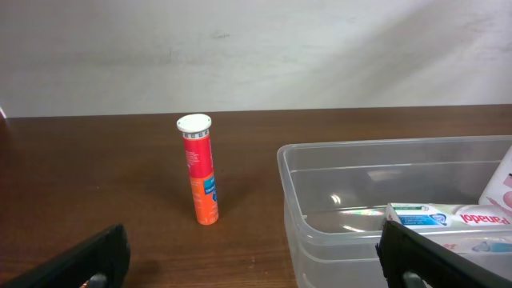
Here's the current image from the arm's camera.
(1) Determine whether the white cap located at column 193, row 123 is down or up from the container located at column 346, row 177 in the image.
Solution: up
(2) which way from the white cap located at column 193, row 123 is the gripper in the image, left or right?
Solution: right
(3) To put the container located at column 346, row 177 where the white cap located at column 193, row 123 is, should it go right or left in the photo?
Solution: left
